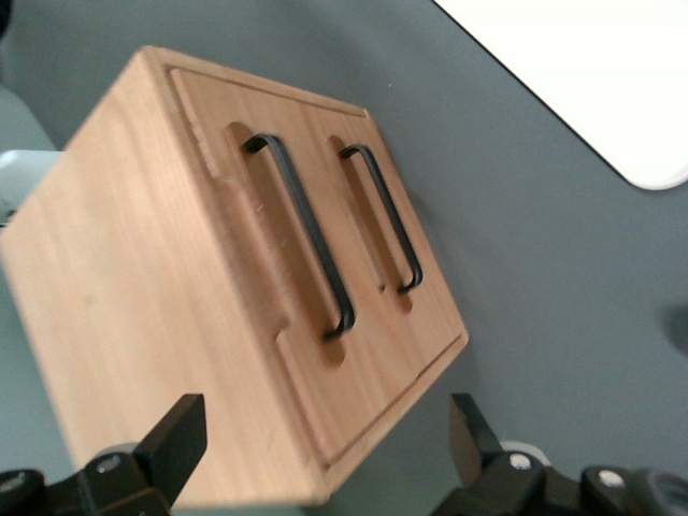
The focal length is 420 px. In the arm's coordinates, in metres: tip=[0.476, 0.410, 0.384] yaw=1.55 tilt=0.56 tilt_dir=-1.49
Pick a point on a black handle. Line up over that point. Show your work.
Black handle: at (256, 142)
Going straight down, the gripper lands at: (523, 245)
Offset right in the picture ~ -0.154 m
Offset up in the picture ~ 0.113 m
Picture right, in the arm's axes = (cos(yaw), sin(yaw)) = (cos(1.55), sin(1.55)) = (0.021, 1.000)
Picture up, in the arm's axes = (-sin(yaw), cos(yaw)) = (-1.000, 0.021)
Move = offset right * picture right + offset up * picture up = -0.154 * (0.021, 1.000) + 0.113 * (-1.000, 0.021) = (-0.116, -0.152) m
New position = tip + move = (0.476, 0.410) + (-0.116, -0.152) = (0.360, 0.258) m
Distance to move = sqrt((-0.116)**2 + (-0.152)**2) = 0.191 m
Lined up before moving (within 0.02 m)? 0.191 >= 0.02, so no
